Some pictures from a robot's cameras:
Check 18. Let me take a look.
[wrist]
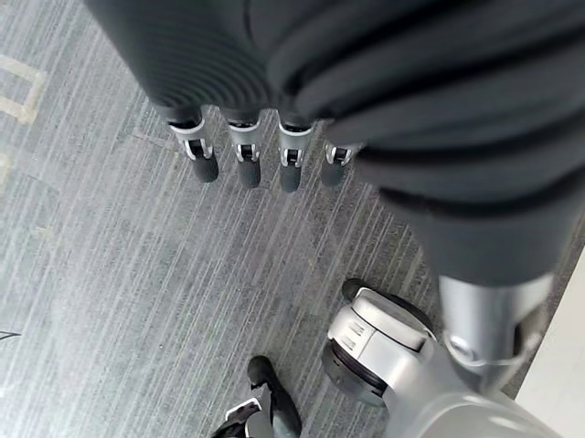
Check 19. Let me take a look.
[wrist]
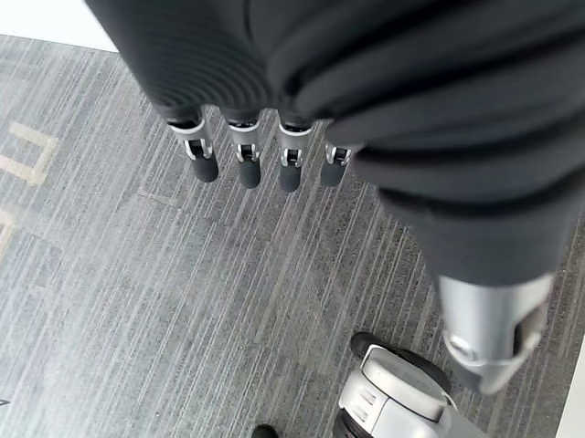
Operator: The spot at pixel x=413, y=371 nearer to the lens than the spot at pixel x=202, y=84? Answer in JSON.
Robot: {"answer": false}
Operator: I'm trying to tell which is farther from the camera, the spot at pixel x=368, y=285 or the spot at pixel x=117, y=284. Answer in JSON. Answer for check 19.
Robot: {"answer": "spot at pixel x=117, y=284"}
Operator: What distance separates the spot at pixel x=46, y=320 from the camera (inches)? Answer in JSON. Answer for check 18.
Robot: {"answer_in": 30.5}
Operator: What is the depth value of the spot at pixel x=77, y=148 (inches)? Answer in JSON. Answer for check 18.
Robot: {"answer_in": 30.3}
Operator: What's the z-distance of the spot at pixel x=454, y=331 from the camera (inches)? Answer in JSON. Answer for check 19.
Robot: {"answer_in": 4.8}
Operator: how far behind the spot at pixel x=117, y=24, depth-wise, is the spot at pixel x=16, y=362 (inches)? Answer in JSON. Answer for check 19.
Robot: {"answer_in": 27.1}
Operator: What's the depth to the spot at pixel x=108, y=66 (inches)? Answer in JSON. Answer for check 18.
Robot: {"answer_in": 29.9}
